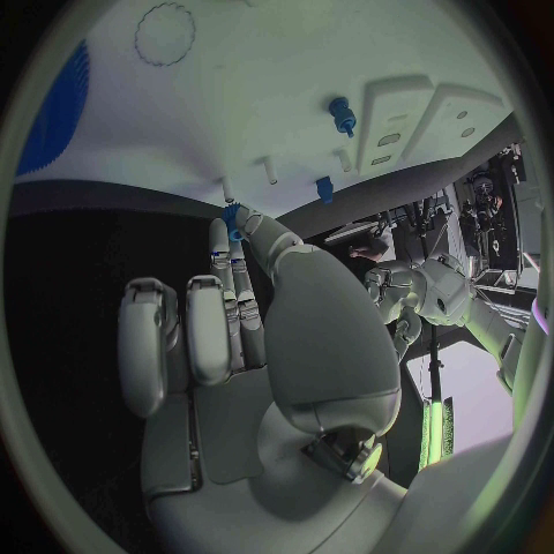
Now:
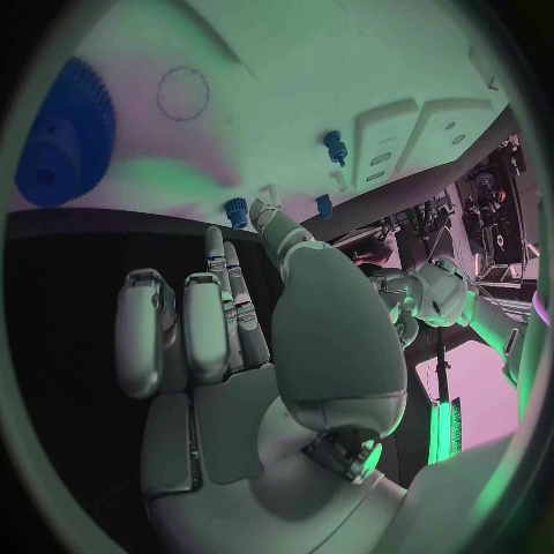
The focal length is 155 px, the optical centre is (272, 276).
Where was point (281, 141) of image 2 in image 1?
[280, 101]
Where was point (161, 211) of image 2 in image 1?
[141, 182]
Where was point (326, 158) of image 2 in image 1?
[330, 129]
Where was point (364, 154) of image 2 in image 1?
[372, 130]
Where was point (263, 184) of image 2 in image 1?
[259, 155]
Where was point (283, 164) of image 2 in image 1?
[282, 132]
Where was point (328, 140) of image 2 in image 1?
[334, 106]
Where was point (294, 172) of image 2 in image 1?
[294, 144]
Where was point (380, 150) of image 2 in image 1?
[389, 129]
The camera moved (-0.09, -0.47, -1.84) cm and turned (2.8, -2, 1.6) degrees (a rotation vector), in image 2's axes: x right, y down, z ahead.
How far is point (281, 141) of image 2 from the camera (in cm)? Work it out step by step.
In image 1: (280, 101)
Lens distortion: too large to triangulate
Estimated depth ≈ 9.1 cm
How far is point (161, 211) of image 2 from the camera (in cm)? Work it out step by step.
In image 1: (141, 182)
Lens distortion: too large to triangulate
Estimated depth ≈ 10.5 cm
